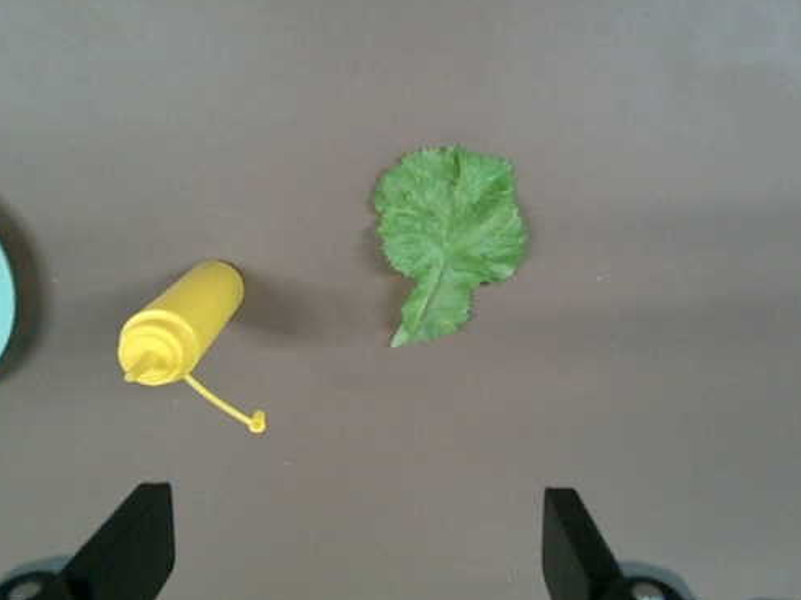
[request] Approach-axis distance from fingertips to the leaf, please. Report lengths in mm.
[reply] Roughly 339 millimetres.
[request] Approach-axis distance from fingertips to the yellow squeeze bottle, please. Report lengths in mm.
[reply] Roughly 206 millimetres.
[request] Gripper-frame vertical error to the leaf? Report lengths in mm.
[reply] Target offset 54 millimetres up.
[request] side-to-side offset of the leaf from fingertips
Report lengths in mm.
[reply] 50 millimetres right to line up with the leaf.
